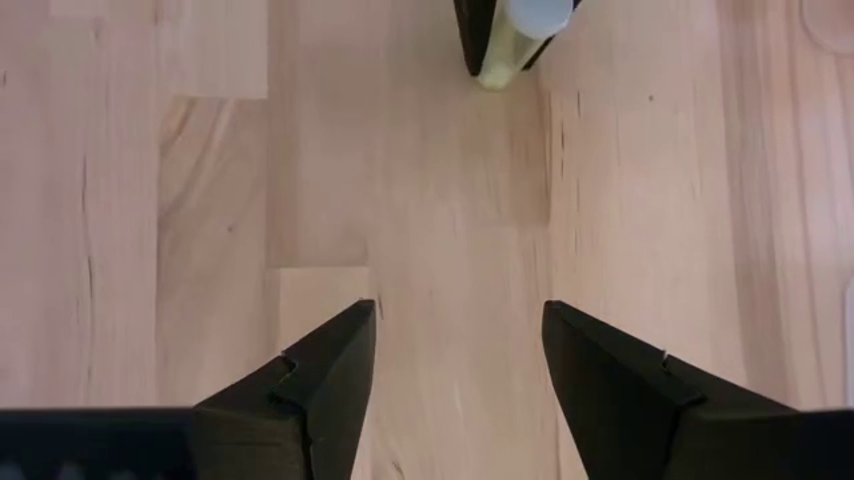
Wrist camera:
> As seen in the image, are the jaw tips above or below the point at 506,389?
above
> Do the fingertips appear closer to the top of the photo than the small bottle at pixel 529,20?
no
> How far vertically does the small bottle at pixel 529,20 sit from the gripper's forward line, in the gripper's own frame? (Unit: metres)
0.077 meters up
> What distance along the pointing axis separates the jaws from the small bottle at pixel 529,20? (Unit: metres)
0.085 meters
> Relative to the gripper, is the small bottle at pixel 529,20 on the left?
no
